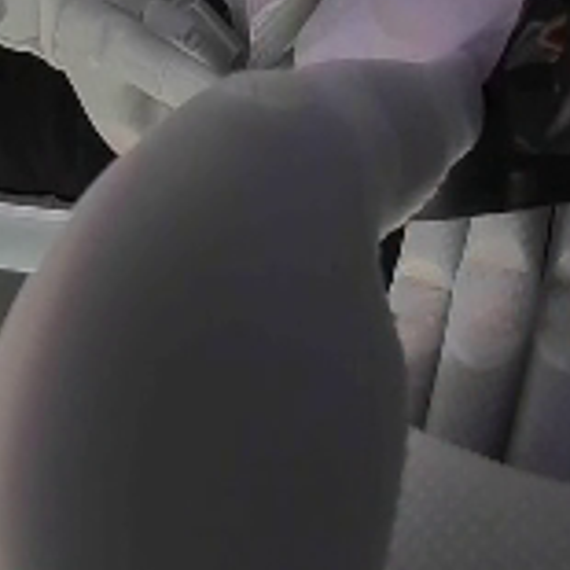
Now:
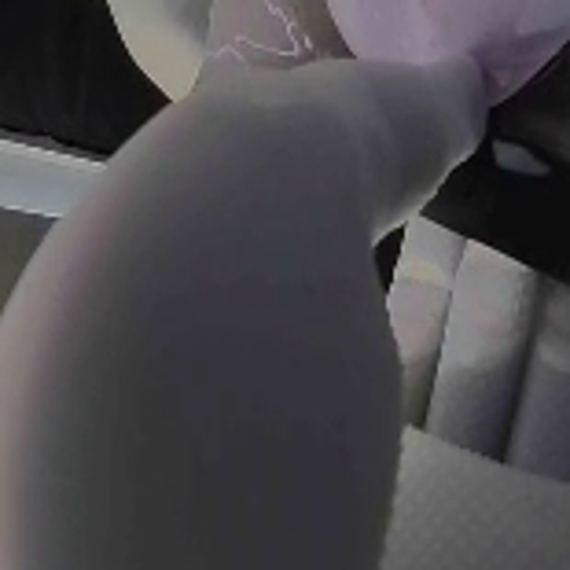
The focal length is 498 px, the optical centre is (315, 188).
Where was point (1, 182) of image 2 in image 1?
[8, 246]
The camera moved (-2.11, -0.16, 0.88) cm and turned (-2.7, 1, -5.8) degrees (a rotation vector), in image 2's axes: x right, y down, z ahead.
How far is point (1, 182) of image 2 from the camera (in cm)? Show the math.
Same point in image 1: (8, 246)
Lens distortion: too large to triangulate
Estimated depth ≈ 150.5 cm
